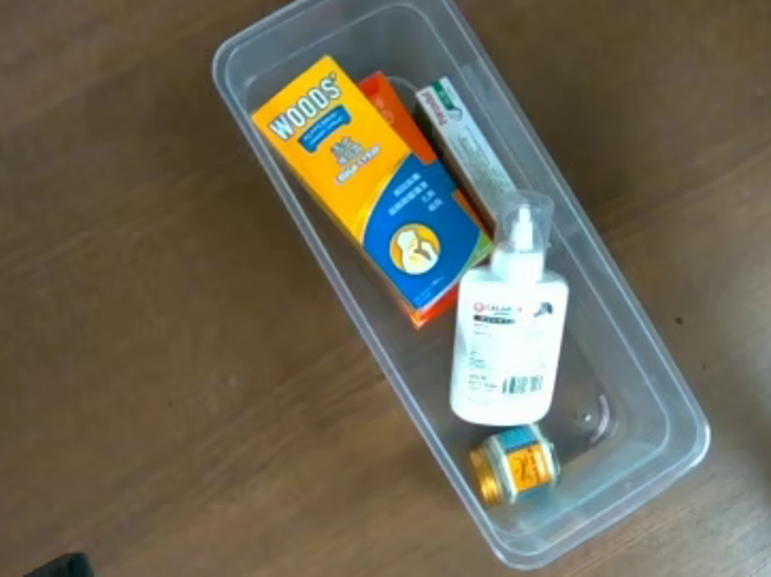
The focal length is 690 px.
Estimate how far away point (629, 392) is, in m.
0.439
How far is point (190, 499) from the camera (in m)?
0.439
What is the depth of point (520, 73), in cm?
47.3
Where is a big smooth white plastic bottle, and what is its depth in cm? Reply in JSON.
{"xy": [514, 292], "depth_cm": 38.5}
